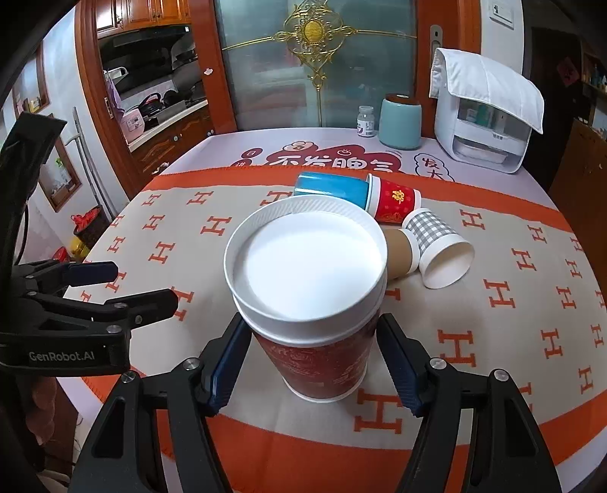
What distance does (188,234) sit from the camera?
1.178 feet

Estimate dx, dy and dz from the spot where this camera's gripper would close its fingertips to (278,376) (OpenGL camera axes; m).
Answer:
(-0.037, -0.079, -0.081)

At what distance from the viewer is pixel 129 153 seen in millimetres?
904

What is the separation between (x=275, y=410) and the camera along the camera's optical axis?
0.614 feet

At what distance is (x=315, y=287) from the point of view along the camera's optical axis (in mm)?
82

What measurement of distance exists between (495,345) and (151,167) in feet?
5.75

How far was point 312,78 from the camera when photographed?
563mm

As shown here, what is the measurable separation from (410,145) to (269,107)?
1.602 ft

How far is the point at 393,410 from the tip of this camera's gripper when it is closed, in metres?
0.14

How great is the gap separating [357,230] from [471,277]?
259 millimetres

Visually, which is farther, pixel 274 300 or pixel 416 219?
pixel 416 219

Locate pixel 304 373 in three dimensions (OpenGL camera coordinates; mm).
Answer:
(-5, -57, -108)

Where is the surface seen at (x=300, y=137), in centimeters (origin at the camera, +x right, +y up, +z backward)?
(-3.9, 35.0, -59.8)

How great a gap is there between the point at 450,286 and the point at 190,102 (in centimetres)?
226.9

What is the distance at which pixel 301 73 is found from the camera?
1.817 ft

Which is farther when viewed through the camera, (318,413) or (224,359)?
(318,413)

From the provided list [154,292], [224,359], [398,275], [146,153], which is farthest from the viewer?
[146,153]

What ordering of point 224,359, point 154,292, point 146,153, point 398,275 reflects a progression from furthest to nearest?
point 146,153
point 398,275
point 154,292
point 224,359

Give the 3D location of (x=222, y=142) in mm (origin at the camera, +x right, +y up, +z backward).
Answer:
(-299, 387, -653)

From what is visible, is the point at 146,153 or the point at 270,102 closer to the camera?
the point at 270,102

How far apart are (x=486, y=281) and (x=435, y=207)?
0.528 feet

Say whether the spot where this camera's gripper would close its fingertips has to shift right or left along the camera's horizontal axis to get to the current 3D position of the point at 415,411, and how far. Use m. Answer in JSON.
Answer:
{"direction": "right", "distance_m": 0.034}

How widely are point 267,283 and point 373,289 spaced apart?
3.8 cm

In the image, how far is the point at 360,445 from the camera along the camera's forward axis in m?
0.16

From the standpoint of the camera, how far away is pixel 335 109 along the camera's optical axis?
643mm

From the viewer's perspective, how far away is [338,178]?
0.32 meters

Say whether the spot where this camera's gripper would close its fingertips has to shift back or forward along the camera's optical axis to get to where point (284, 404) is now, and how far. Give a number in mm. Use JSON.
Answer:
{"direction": "forward", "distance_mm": 62}
